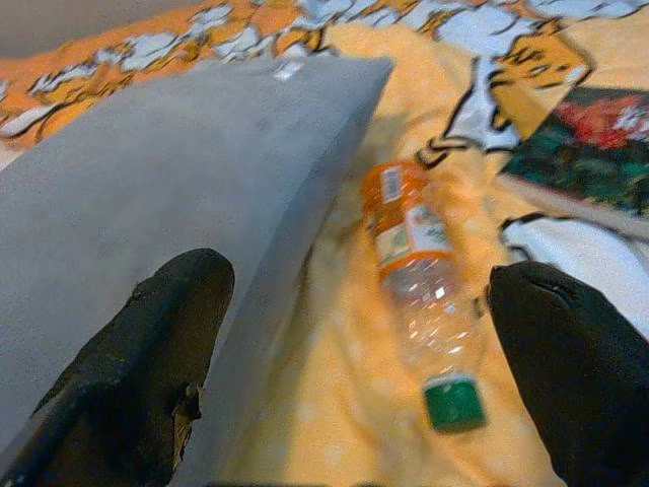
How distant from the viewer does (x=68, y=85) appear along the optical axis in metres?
0.759

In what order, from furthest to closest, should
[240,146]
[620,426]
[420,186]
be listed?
[420,186]
[240,146]
[620,426]

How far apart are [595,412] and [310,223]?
0.694 ft

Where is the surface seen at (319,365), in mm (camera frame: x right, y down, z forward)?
(-5, 76, 254)

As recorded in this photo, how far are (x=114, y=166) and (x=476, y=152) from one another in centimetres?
26.4

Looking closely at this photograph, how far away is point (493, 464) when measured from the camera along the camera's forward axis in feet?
0.673

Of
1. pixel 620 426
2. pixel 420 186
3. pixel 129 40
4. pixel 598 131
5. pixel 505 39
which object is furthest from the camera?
pixel 129 40

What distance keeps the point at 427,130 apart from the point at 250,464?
29.3 centimetres

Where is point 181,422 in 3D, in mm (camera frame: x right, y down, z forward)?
(-26, 32, 72)

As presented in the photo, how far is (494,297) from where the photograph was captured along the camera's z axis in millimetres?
99

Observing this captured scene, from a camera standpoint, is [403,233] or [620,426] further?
[403,233]

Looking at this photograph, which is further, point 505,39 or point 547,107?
point 505,39

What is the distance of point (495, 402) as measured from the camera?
0.720ft

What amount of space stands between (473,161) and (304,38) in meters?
0.292

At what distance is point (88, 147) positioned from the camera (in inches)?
9.22

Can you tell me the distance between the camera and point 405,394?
0.232 meters

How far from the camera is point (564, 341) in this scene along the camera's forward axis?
7.2cm

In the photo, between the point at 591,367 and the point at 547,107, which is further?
the point at 547,107

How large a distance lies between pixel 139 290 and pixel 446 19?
0.696 meters

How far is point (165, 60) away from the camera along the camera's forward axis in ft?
2.479

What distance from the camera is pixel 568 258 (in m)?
0.272

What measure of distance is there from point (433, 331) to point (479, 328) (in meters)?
0.026

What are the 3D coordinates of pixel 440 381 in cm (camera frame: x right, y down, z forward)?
(6.2, 7.6, 22.6)
